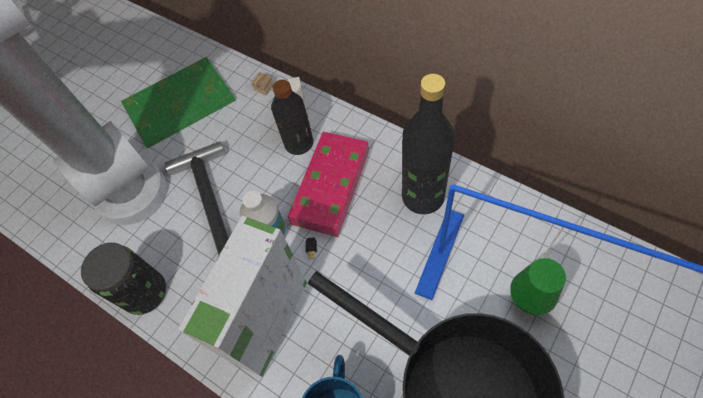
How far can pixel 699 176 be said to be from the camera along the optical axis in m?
0.823

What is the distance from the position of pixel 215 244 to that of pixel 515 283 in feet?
1.610

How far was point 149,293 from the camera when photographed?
81.4 cm

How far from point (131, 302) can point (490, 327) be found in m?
0.541

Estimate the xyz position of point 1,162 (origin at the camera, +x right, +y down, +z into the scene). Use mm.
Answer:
(-697, -72, 1024)

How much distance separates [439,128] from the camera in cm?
70.5

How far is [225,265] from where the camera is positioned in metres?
0.645

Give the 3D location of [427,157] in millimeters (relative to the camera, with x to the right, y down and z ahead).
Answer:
(108, -60, 731)

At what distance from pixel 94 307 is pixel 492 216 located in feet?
3.968

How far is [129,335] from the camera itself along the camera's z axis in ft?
4.793

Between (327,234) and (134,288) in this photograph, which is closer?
(134,288)

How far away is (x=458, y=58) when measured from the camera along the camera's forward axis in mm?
917

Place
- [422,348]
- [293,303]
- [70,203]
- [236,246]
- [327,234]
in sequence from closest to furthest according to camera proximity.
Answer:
[236,246], [422,348], [293,303], [327,234], [70,203]

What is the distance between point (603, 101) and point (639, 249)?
31.0cm

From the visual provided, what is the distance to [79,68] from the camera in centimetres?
112.7

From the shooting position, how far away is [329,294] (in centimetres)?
70.1

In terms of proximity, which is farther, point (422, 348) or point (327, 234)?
point (327, 234)
